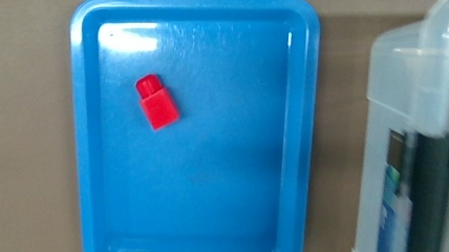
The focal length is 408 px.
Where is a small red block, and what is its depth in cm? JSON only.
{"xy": [156, 102], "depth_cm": 44.8}
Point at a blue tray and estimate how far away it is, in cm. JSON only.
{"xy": [87, 157], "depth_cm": 47.0}
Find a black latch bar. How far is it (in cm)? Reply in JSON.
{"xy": [420, 230], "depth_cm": 31.9}
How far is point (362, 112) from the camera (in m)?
0.470
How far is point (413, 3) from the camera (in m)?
0.437
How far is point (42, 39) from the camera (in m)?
0.461
